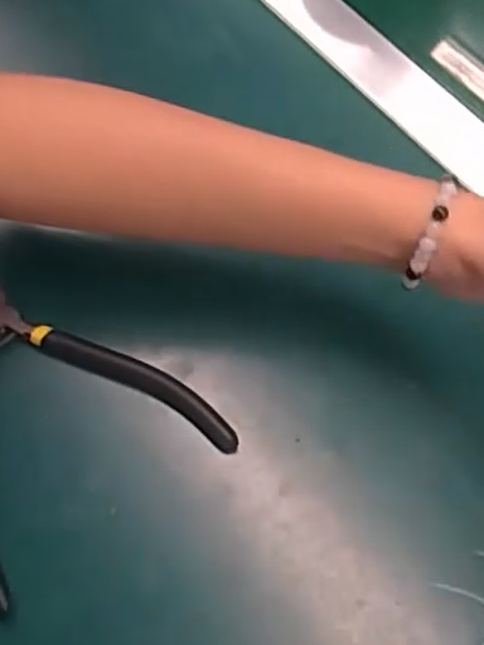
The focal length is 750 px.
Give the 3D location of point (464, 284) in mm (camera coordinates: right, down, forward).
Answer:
(83, -15, 282)

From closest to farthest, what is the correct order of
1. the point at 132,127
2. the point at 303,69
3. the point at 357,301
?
the point at 132,127 → the point at 357,301 → the point at 303,69

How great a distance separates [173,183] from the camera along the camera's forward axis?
0.966 feet

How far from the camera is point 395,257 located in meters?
0.281

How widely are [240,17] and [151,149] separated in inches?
7.91

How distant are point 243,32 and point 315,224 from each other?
0.703 ft

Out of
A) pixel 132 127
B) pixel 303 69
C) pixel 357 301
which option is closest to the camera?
pixel 132 127

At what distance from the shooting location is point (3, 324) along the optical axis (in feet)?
1.147

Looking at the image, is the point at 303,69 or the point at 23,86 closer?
the point at 23,86

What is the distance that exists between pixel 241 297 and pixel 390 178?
127mm

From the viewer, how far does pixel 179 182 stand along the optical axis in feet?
0.964

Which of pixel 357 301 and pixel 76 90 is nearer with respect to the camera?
pixel 76 90

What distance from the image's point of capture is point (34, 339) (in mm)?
351

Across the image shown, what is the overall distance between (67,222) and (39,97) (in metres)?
0.055

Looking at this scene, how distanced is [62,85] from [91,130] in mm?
23

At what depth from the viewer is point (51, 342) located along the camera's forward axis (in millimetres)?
350

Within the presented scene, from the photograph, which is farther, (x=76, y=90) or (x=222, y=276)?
(x=222, y=276)

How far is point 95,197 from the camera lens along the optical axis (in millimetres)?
305

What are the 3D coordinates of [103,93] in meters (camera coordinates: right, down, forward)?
(-0.055, -0.091, 0.289)

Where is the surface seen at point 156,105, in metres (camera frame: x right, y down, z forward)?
(-0.033, -0.086, 0.289)

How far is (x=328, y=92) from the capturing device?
444 mm

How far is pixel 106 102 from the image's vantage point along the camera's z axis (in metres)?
0.287
